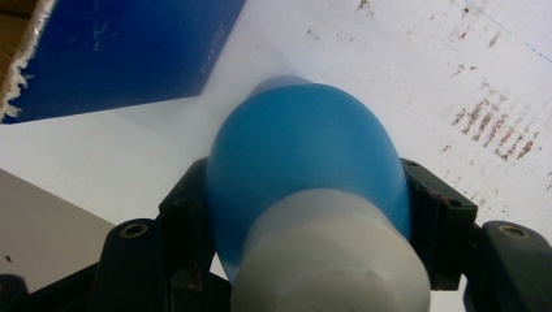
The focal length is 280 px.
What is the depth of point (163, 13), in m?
0.098
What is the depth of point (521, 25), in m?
0.209
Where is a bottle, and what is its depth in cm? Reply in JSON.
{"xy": [275, 159], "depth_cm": 7.5}
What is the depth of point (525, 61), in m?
0.216
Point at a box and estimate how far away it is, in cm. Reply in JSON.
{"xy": [98, 55], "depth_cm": 7.7}
